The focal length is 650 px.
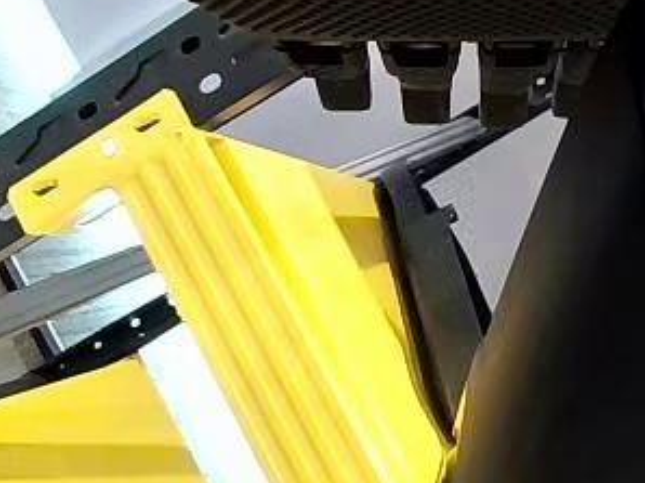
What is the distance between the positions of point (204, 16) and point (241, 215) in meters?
0.093

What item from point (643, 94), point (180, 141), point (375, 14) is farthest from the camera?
point (180, 141)

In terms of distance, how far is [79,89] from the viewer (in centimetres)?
33.3

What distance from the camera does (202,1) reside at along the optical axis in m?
0.075

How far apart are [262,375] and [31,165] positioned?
15.8cm

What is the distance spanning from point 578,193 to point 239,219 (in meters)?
0.236

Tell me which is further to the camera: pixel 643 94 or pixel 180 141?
pixel 180 141

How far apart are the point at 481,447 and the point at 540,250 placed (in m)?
0.025

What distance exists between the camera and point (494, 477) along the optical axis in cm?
7.0

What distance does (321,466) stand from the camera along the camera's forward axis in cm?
27.2

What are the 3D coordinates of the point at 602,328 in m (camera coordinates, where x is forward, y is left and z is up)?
(0.053, -0.024, -0.008)

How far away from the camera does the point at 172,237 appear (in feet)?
0.975

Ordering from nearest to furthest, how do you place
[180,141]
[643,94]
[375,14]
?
[643,94]
[375,14]
[180,141]

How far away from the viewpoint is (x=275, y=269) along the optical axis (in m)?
0.285

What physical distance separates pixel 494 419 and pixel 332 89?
0.312 ft

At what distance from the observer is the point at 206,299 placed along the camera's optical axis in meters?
0.286

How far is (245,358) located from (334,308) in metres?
0.044

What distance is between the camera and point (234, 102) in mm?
301

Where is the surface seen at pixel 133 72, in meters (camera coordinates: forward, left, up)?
(0.320, 0.084, 0.078)

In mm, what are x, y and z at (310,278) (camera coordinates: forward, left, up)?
(300, 4, -16)

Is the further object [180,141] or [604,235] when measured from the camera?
[180,141]

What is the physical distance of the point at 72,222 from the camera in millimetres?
341
